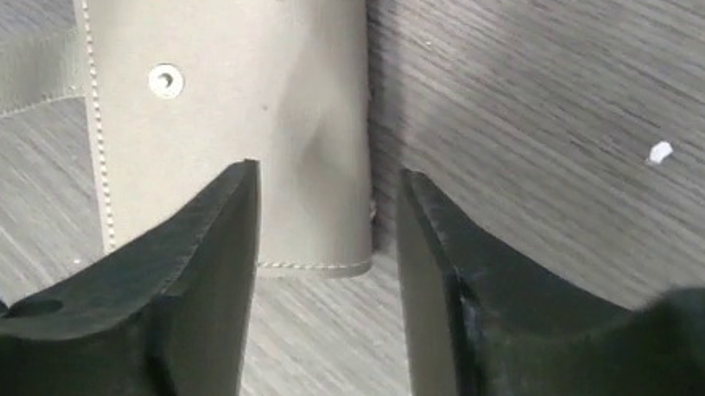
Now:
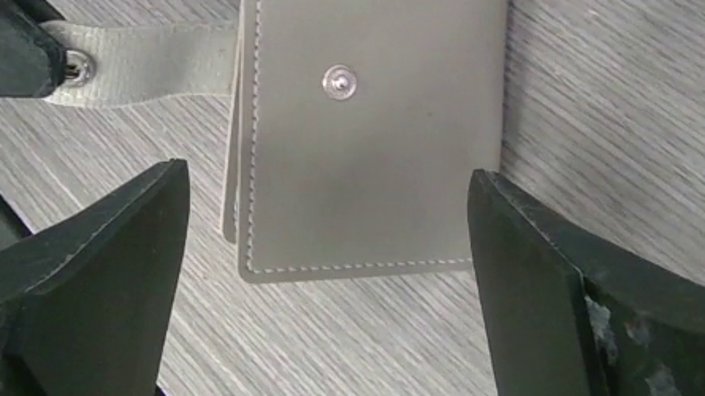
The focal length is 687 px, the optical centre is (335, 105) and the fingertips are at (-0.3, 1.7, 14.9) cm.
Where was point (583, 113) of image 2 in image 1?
[462, 85]
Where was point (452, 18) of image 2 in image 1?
[288, 0]
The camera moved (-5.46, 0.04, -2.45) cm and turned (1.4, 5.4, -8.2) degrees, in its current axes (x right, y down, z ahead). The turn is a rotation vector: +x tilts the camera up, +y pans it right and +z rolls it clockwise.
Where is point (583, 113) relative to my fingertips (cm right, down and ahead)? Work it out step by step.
Same point in image 1: (462, 85)
Lens distortion: small
Corrected for the turn = (462, 85) rotated by (-1.4, -5.4, 8.2) degrees = (397, 115)
Parallax in x = 397 - 583 = -186 px
Pixels from centre = 397 - 335 = 62 px
Depth = (focal length * move right - pixels from centre * move ahead) / parallax = (687 * (-5.46) - 62 * (-2.45)) / (-186) = (-3751.02 - (-151.9)) / (-186) = -3599.12 / (-186) = 19.4 cm
Right of the camera = (x - centre x) * depth / focal length = (583 - 335) * 19.4 / 687 = 7.0 cm
Down from the camera = (y - centre y) * depth / focal length = (113 - 105) * 19.4 / 687 = 0.2 cm
From the fingertips = (right, down, depth) - fingertips = (7.0, 0.2, 19.4) - (-0.3, 1.7, 14.9) = (7.3, -1.5, 4.5) cm
Between the fingers? no
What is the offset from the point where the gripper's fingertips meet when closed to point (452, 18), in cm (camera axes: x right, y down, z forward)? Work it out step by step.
Same point in image 1: (288, 0)
Lens distortion: small
Corrected for the turn = (288, 0) rotated by (-1.4, -5.4, 8.2) degrees = (237, 6)
Parallax in x = 237 - 452 = -215 px
Pixels from centre = 237 - 335 = -98 px
Depth = (focal length * move right - pixels from centre * move ahead) / parallax = (687 * (-5.46) - (-98) * (-2.45)) / (-215) = (-3751.02 - 240.1) / (-215) = -3991.12 / (-215) = 18.6 cm
Right of the camera = (x - centre x) * depth / focal length = (452 - 335) * 18.6 / 687 = 3.2 cm
Down from the camera = (y - centre y) * depth / focal length = (18 - 105) * 18.6 / 687 = -2.4 cm
From the fingertips = (right, down, depth) - fingertips = (3.2, -2.4, 18.6) - (-0.3, 1.7, 14.9) = (3.5, -4.1, 3.7) cm
Between the fingers? no
